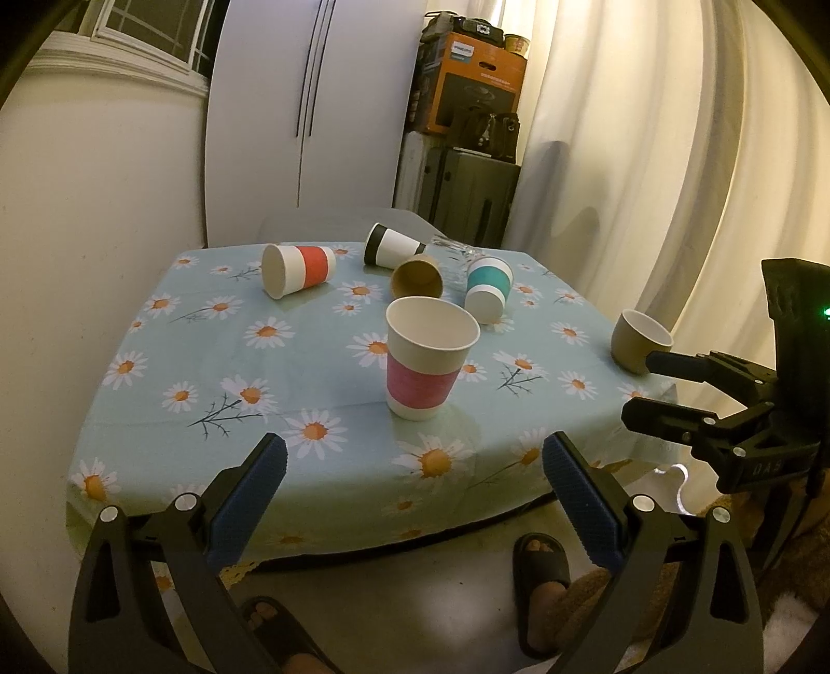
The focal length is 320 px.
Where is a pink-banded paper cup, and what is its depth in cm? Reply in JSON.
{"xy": [427, 357], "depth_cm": 22.8}
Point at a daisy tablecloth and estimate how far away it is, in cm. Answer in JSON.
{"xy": [207, 363], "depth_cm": 28.6}
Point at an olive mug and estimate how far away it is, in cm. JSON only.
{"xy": [639, 341], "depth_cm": 37.0}
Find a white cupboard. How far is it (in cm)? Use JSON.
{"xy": [310, 114], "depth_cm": 116.0}
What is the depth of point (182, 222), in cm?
104.1
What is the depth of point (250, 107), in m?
1.02
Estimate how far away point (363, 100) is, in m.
1.20
